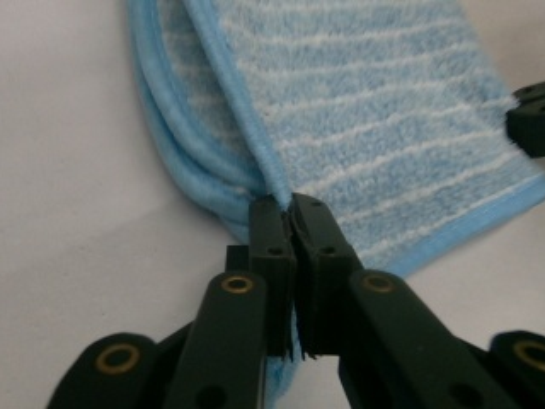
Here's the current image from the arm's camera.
1. please estimate depth for point (404, 203)
Answer in m. Answer in JSON.
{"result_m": 0.135}
2. Is point (389, 280) less than 0.035 m away from where the picture was taken? Answer in JSON.
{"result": false}
3. Can you tell how far point (504, 135) is from the camera? Answer in m. Answer in JSON.
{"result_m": 0.165}
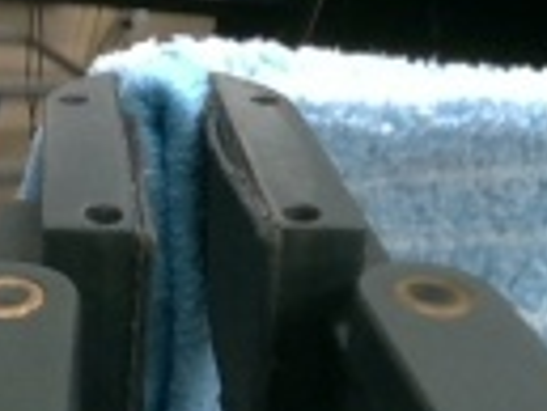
4. please estimate depth for point (248, 256)
Answer in m. Answer in JSON.
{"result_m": 0.084}
5. Is point (311, 383) less than 0.2 m away from where the picture was taken? Answer in JSON.
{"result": true}
6. Can you tell how far point (231, 137) is from the camera? Answer in m. Answer in JSON.
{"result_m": 0.094}
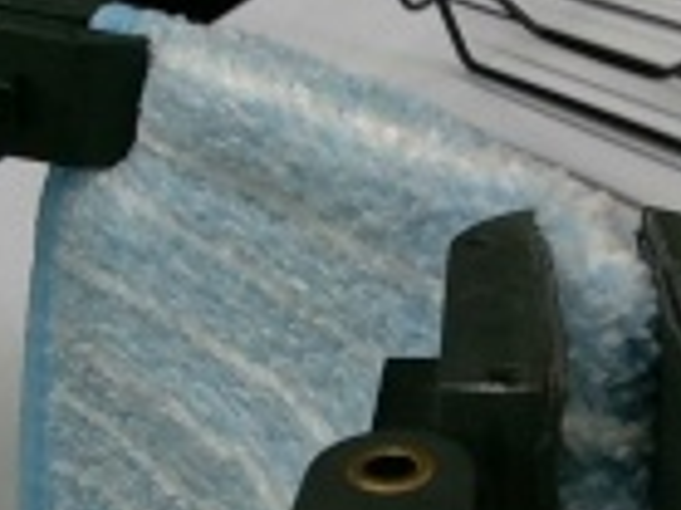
7. please estimate depth for point (120, 296)
Answer in m. Answer in JSON.
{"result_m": 0.189}
8. Is point (232, 326) less than 0.1 m away from where the picture was taken? Answer in JSON.
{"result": false}
9. Can you tell how far point (252, 340) is from the camera? Answer in m. Answer in JSON.
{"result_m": 0.169}
